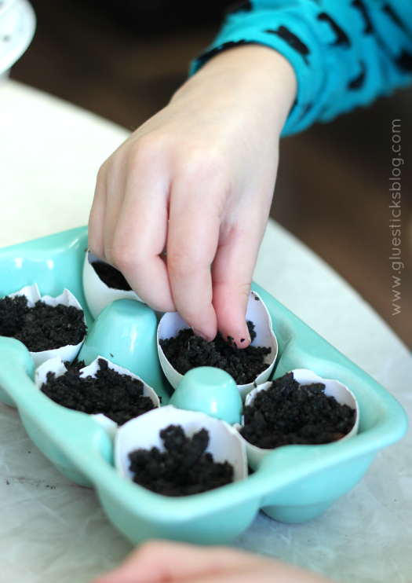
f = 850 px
Q: What does the cracked eggshell at column 191, row 425 measure lengthwise? Use inches. Leave out the unit.
A: 1.7
